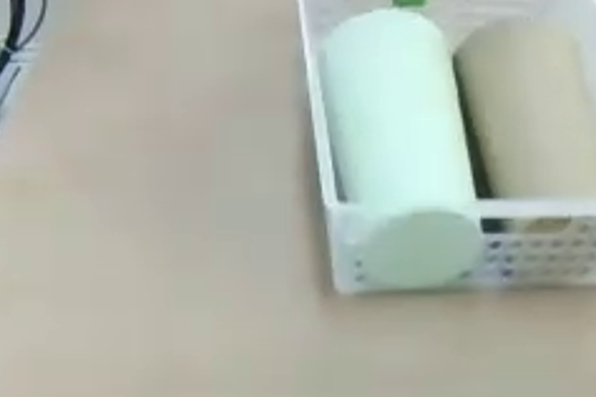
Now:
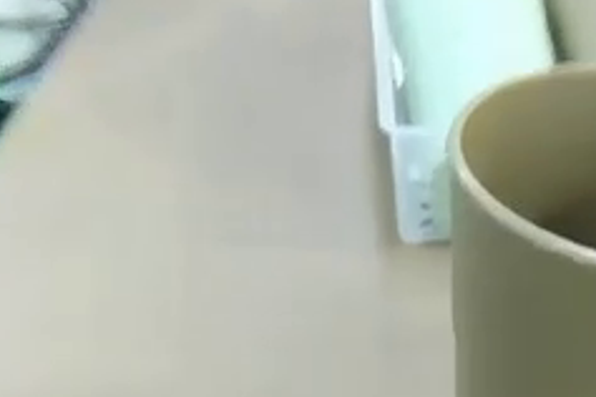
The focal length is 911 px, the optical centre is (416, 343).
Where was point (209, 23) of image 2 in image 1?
[146, 77]
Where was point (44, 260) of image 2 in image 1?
[22, 314]
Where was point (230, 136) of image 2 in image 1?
[176, 195]
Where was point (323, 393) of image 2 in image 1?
out of view
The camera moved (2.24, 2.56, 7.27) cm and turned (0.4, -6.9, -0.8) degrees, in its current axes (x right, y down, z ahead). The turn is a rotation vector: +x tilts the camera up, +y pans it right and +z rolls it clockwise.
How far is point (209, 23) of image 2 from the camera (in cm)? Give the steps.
Match in image 1: (146, 77)
Lens distortion: too large to triangulate
Depth by eye ≈ 61.3 cm
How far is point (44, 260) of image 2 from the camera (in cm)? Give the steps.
Match in image 1: (22, 314)
Lens distortion: too large to triangulate
Depth by eye ≈ 41.2 cm
